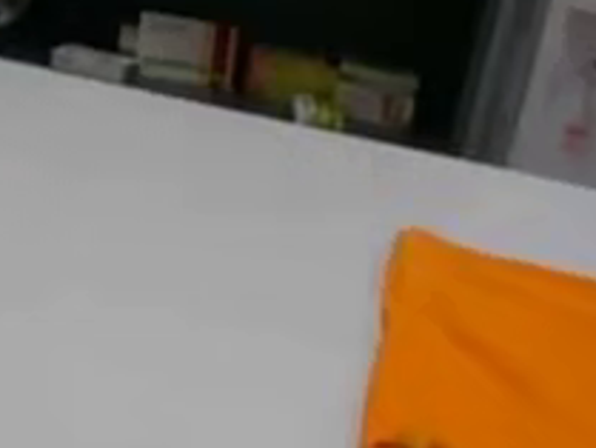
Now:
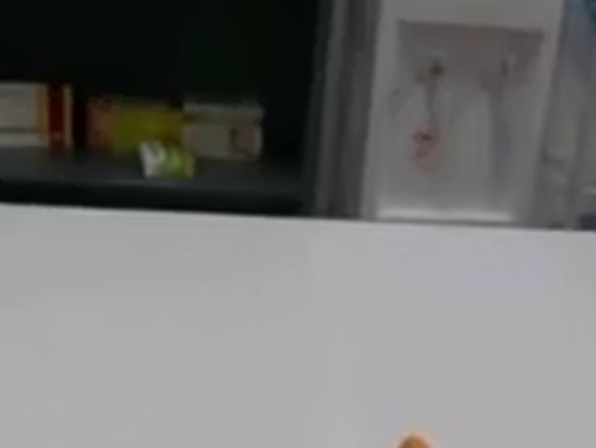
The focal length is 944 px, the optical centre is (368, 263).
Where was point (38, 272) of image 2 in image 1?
[199, 160]
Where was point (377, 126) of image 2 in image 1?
[529, 112]
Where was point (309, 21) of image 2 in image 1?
[477, 0]
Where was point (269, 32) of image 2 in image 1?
[436, 6]
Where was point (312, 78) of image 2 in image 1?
[471, 57]
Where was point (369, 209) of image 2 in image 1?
hidden
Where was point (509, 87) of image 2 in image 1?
out of view
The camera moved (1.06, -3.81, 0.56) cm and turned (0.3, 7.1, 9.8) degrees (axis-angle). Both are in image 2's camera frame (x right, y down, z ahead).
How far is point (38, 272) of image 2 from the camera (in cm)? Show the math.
Same point in image 1: (199, 160)
Lens distortion: small
Without the rotation = (199, 160) rotated by (-0.3, -7.1, -9.8) degrees = (60, 203)
Parallax in y = 203 - 272 = -69 px
Pixels from centre = 203 - 263 = -60 px
Depth = (focal length * move down - pixels from centre * move ahead) / parallax = (944 * (-3.81) - (-60) * 0.56) / (-69) = (-3596.64 - (-33.6)) / (-69) = -3563.04 / (-69) = 51.6 cm
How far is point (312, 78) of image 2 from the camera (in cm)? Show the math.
Same point in image 1: (471, 57)
Lens distortion: small
Without the rotation = (471, 57) rotated by (-0.3, -7.1, -9.8) degrees = (318, 58)
Parallax in y = 58 - 78 = -20 px
Pixels from centre = 58 - 263 = -205 px
Depth = (focal length * move down - pixels from centre * move ahead) / parallax = (944 * (-3.81) - (-205) * 0.56) / (-20) = (-3596.64 - (-114.8)) / (-20) = -3481.84 / (-20) = 174.1 cm
